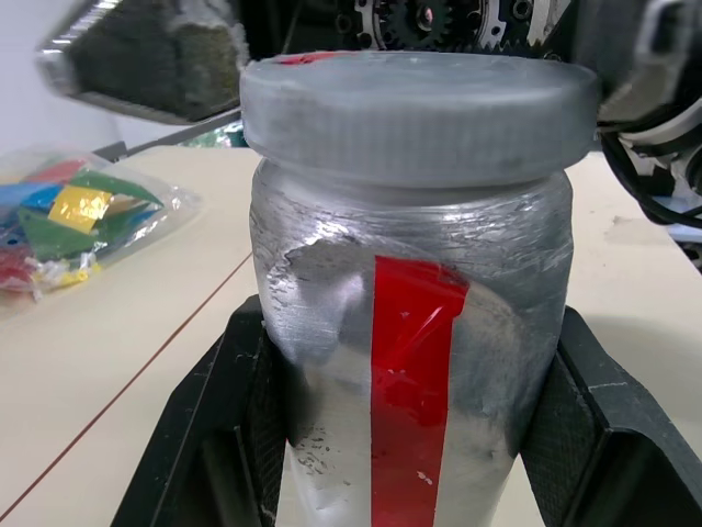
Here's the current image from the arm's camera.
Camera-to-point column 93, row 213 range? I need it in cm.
37.5 centimetres
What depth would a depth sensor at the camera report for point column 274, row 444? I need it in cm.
7.4 centimetres
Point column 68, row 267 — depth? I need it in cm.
35.2 centimetres
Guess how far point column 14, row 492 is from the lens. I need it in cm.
21.2 centimetres
